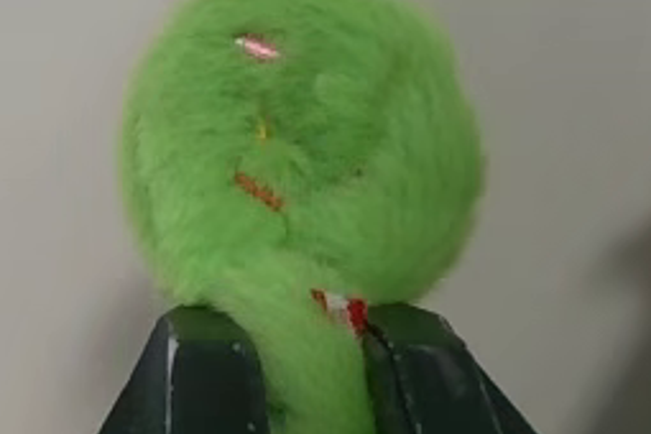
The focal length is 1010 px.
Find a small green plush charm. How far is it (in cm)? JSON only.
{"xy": [297, 141], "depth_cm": 10.1}
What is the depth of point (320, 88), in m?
0.103
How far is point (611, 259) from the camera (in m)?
0.128
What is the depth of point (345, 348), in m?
0.088
